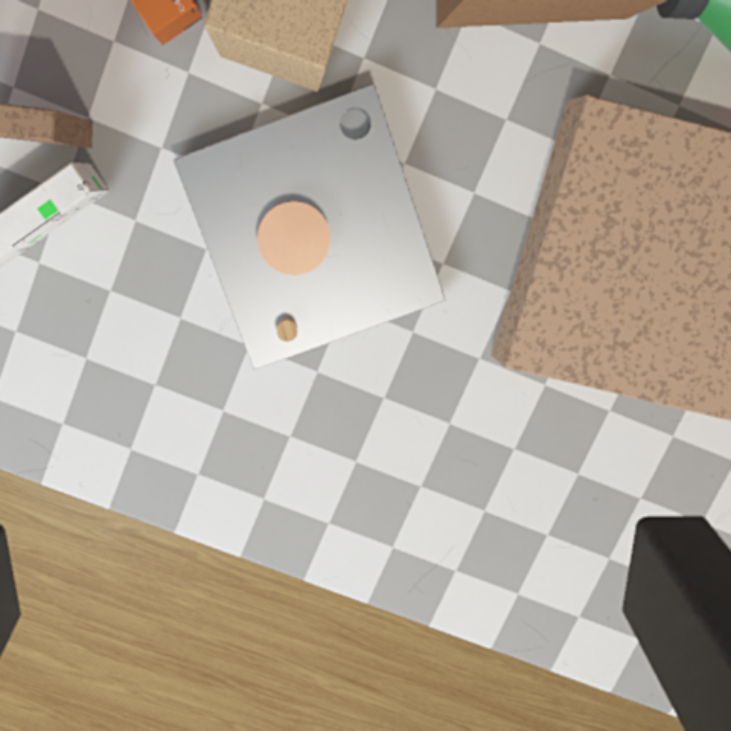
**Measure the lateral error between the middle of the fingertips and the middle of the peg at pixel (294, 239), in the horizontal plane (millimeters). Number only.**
26

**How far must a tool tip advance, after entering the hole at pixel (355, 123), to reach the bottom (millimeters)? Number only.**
12

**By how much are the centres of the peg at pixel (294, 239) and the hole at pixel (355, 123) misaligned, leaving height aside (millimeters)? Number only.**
62

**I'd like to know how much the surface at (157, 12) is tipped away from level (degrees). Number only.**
0

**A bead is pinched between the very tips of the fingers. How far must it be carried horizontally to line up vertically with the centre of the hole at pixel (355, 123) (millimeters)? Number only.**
85

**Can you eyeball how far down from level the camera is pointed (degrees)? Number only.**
76

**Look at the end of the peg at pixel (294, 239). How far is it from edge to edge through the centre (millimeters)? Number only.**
35

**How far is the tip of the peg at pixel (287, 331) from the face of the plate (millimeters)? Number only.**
8

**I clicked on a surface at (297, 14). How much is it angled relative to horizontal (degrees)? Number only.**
0

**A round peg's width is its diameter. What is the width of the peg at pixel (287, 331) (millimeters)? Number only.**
11

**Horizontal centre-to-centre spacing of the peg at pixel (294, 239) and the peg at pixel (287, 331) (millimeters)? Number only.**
45

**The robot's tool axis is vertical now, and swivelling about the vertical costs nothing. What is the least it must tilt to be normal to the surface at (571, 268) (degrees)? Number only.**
0

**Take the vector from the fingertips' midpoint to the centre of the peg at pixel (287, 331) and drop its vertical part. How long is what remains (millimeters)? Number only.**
20

